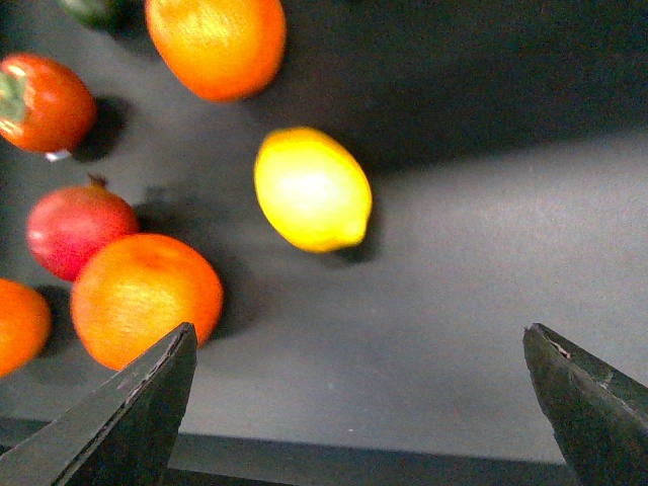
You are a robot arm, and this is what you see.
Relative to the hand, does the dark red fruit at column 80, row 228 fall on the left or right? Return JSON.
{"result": "left"}

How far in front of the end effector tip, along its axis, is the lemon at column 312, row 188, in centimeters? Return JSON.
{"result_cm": 13.3}

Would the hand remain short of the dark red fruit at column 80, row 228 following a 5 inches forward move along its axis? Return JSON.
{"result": true}

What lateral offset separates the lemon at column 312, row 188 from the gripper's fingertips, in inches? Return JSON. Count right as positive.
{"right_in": -0.6}

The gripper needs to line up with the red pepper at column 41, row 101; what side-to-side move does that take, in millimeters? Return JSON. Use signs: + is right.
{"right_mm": -252}

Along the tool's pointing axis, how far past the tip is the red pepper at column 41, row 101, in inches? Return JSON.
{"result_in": 11.1}

